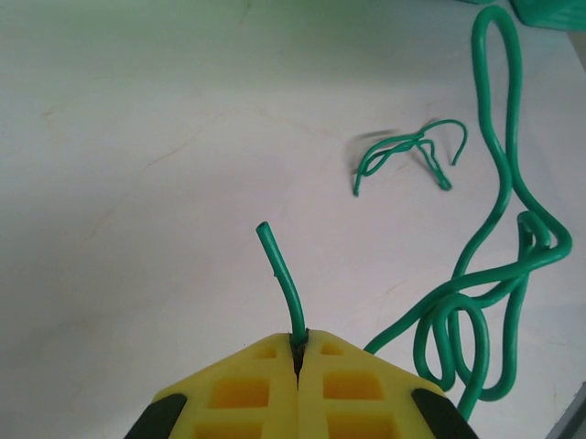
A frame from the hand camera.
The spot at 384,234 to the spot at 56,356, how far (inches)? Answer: About 7 in
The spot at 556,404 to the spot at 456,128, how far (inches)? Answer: About 9 in
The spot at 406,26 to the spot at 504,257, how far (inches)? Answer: About 8 in
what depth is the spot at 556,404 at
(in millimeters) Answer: About 271 mm
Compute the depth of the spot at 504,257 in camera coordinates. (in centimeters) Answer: About 29 cm
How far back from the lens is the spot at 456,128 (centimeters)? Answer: About 31 cm
